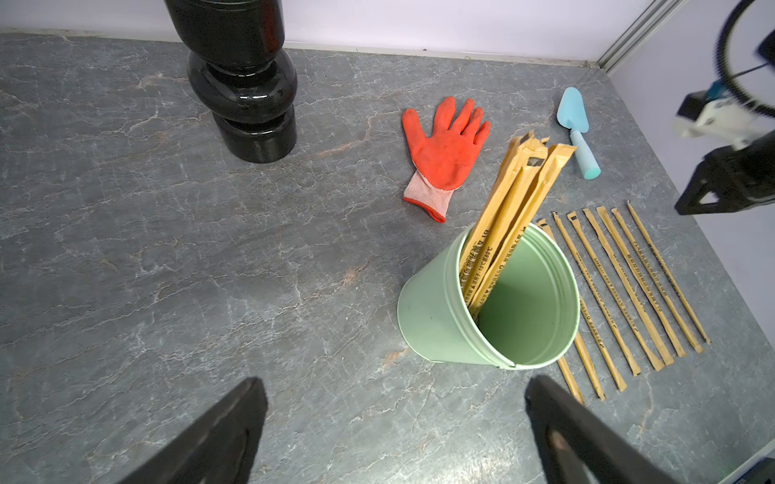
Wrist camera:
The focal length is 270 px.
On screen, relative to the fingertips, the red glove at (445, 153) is higher.
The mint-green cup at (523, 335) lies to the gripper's right.
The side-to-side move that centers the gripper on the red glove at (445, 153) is 8 cm to the right.
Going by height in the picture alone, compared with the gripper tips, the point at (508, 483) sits lower.
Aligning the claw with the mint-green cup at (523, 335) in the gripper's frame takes 12 cm to the right and 9 cm down.
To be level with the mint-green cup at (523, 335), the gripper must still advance 12 cm.
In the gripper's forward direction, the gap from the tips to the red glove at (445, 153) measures 36 cm.
